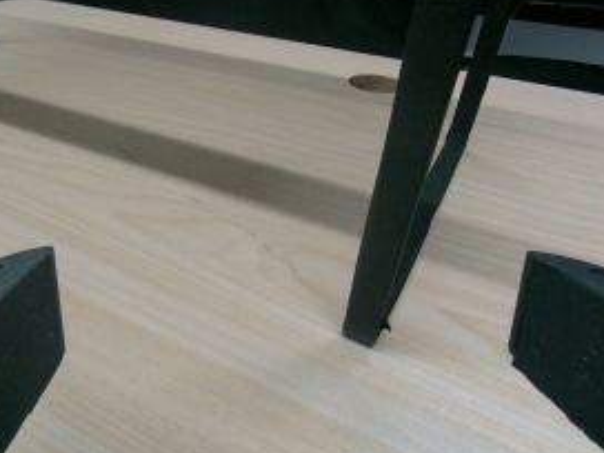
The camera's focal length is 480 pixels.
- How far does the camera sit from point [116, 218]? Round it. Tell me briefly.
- It's 19 centimeters away.
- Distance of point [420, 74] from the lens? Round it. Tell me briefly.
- About 10 centimeters.
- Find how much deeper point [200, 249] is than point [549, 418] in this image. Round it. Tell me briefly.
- Depth difference is 4 centimeters.
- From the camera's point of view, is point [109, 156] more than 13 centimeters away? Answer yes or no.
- Yes
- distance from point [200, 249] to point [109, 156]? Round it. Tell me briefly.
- Close to 9 centimeters.
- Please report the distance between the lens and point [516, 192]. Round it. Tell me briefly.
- Somewhere near 23 centimeters.
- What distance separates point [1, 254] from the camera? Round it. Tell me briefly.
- Depth: 16 centimeters.
